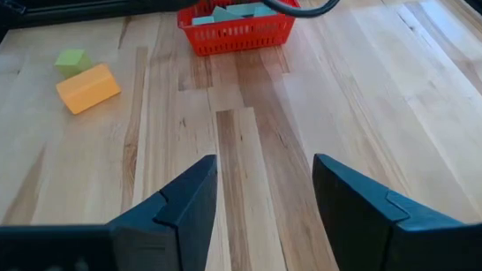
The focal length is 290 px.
Measured across, the orange block at [91, 86] comes to 3.9 cm.
The orange block at [91, 86] sits 33.0 cm from the camera.
